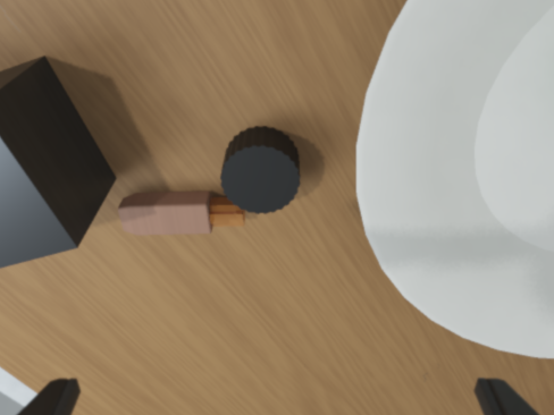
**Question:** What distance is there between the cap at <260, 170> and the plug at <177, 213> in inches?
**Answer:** 1.8 in

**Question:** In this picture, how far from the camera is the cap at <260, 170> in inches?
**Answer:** 7.7 in

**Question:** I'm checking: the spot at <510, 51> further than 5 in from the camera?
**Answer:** yes

